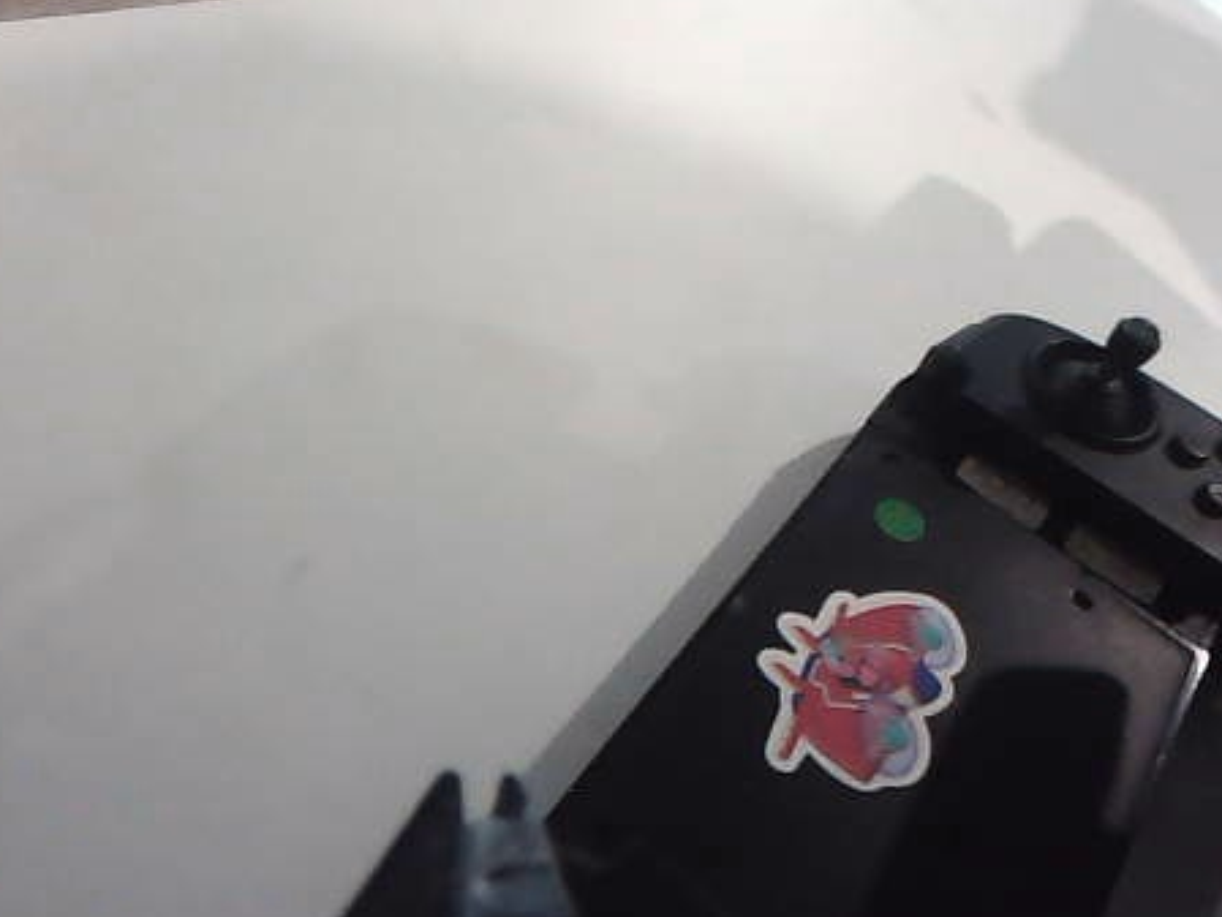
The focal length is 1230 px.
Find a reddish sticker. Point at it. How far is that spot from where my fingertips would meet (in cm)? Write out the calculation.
Where the fingertips would meet: pixel (471, 821), depth ≈ 9.5 cm
Reddish sticker: pixel (874, 665), depth ≈ 23.3 cm
Forward = object depth − fingertip depth = 23.3 − 9.5 = 13.8 cm
Right of the fingertips ≈ 6.3 cm
Down from the fingertips ≈ 2.6 cm
Straight-line distance = √(forward² + right² + down²) = √(13.8² + 6.3² + 2.6²) = 15.4 cm
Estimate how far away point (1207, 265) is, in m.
0.391
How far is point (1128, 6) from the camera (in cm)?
48.8
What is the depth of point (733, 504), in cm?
27.9
